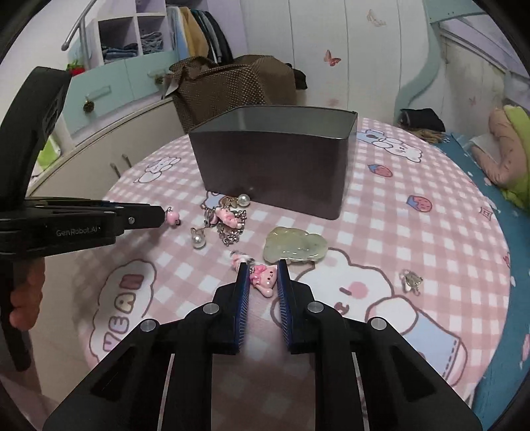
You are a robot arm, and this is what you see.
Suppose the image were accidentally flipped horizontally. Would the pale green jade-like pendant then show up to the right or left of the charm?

Left

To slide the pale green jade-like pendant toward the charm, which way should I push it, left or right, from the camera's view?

Left

